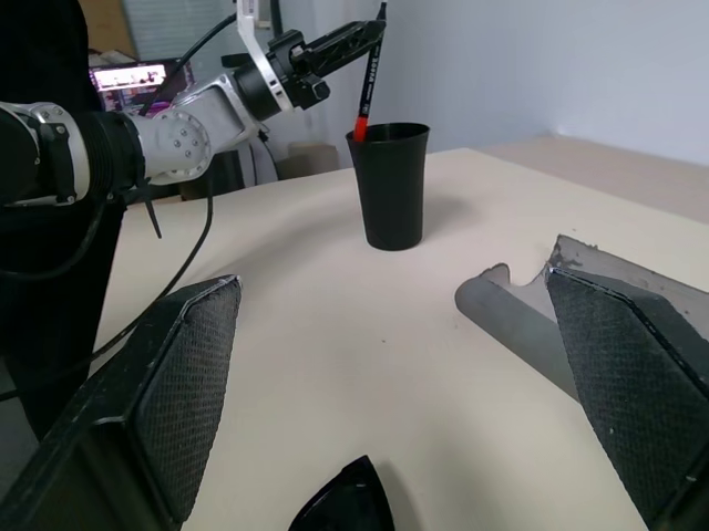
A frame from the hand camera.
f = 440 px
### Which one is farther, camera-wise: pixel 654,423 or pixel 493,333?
Pixel 493,333.

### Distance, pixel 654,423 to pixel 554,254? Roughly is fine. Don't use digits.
Three hundred twenty-four millimetres.

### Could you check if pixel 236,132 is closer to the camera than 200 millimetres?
No.

